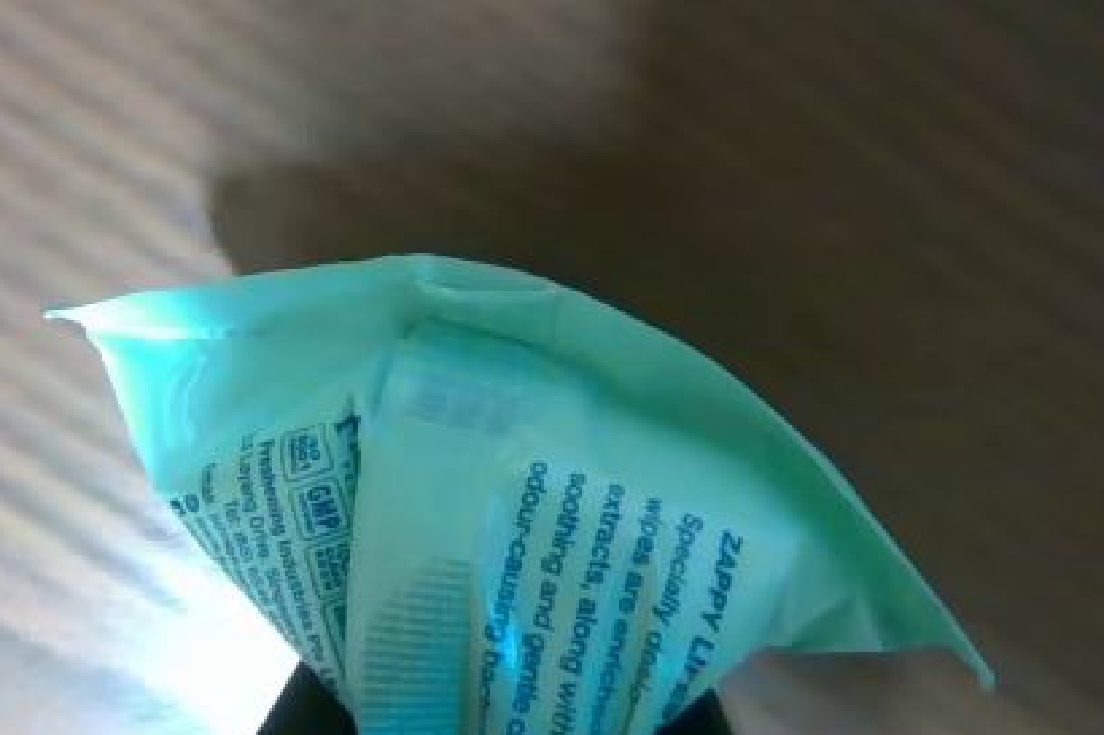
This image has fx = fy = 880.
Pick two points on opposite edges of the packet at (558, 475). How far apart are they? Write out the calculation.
Actual size ≈ 4.8 cm
Edge pixels: (288, 640), (727, 372)
Apparent size = √((727 − 288)² + (640 − 372)²) = 514 px
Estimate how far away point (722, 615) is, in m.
0.072
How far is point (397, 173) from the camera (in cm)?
9.7
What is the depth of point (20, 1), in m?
0.098
